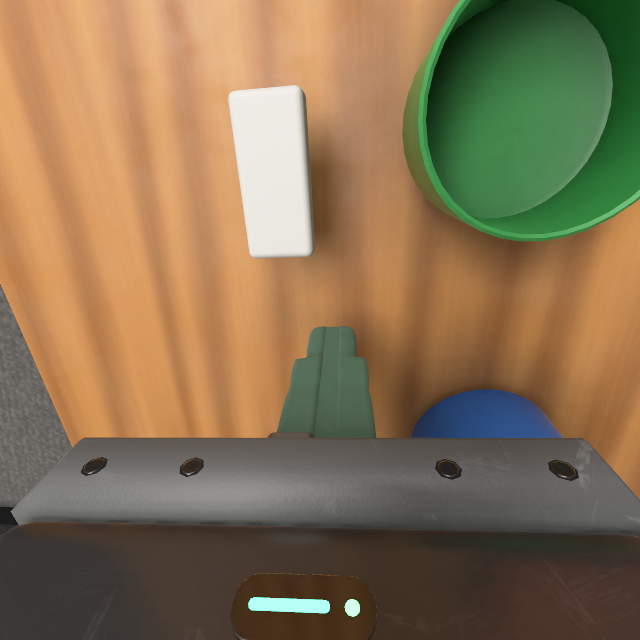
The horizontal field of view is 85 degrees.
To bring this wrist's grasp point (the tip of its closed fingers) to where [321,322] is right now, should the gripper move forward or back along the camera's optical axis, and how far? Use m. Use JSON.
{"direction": "forward", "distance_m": 0.044}

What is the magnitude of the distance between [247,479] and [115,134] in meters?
0.190

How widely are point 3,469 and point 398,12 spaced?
6.573 feet

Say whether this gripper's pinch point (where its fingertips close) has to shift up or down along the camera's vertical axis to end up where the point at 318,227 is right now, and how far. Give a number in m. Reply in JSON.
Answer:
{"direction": "up", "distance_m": 0.061}

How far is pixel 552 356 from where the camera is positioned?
7.92 inches

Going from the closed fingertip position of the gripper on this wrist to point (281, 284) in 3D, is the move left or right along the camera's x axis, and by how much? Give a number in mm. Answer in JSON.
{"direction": "left", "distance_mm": 29}

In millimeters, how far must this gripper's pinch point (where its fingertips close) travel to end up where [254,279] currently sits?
68

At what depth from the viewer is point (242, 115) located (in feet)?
0.415

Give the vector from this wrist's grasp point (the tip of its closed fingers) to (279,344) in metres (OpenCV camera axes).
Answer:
(-0.032, 0.003, 0.053)

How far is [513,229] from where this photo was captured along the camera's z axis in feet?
0.458

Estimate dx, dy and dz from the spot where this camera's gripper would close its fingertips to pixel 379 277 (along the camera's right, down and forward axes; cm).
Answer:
(2.7, -3.6, 2.9)

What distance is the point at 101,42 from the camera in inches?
6.35

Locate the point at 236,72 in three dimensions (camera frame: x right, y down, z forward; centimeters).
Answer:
(-3.9, -11.5, 16.1)

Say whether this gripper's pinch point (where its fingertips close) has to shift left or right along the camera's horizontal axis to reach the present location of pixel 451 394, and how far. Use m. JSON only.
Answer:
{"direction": "right", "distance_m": 0.076}

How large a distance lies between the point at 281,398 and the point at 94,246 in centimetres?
14.6

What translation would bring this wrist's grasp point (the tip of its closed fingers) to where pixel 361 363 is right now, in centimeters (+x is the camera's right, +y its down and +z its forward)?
(0.9, 0.4, -3.7)

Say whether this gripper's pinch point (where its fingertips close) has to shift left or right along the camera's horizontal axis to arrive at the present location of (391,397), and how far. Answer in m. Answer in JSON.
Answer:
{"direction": "right", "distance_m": 0.040}

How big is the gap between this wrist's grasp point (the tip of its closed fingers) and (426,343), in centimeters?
7.1

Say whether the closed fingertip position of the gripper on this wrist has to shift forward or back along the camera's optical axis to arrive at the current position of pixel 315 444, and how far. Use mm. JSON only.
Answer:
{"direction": "back", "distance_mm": 90}

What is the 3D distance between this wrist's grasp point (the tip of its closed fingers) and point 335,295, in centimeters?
4.5
